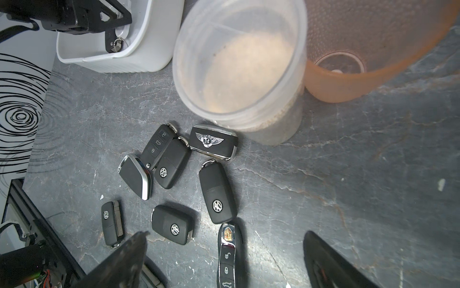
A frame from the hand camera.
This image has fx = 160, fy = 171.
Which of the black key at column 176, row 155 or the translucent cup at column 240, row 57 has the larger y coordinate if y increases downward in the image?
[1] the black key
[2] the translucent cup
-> 1
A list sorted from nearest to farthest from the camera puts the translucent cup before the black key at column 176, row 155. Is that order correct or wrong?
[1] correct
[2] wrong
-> 1
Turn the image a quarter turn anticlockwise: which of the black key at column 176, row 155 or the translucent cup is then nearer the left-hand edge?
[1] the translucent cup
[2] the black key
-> 1
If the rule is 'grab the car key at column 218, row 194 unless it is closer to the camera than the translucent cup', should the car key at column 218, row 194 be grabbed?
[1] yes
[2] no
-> 1
